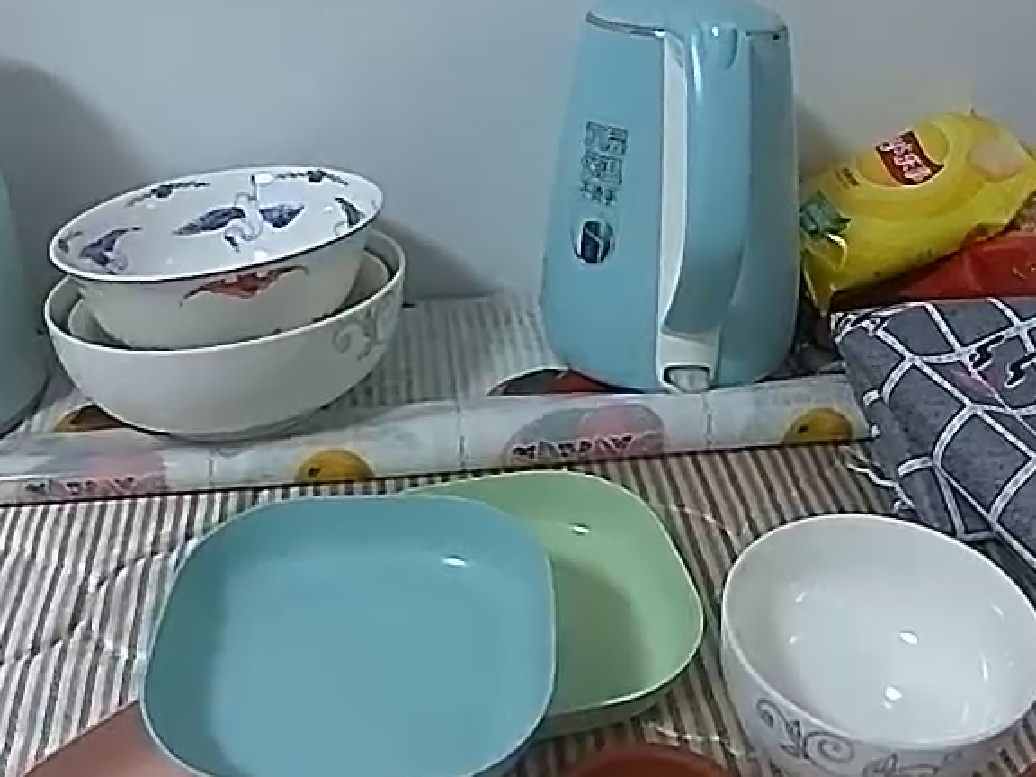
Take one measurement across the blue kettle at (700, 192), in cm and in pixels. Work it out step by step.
True span ≈ 12.9 cm
Edges: (554, 192), (797, 192)
Span in the image = 797 - 554 = 243 px
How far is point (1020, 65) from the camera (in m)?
0.69
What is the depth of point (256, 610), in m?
0.41
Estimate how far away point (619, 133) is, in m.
0.54
